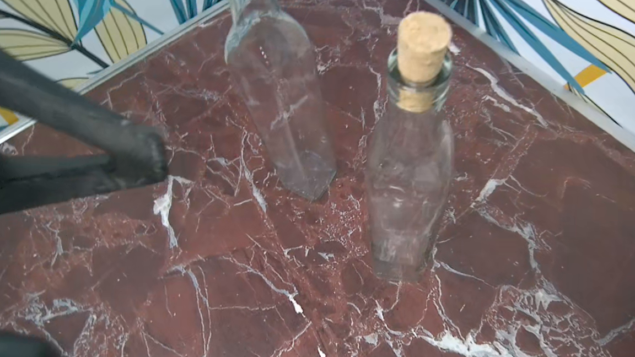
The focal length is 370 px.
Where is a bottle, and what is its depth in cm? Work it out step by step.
Position in the image: (270, 58)
Opposite edges: (227, 63), (303, 30)
Apparent span = √((303 - 227)² + (63 - 30)²) = 83 px
Physical span ≈ 6.0 cm
Depth = focal length · physical span / apparent span = 370 · 6.0 / 83 = 26.7 cm
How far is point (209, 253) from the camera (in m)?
0.410
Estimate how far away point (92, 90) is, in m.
0.522
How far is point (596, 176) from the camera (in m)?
0.429
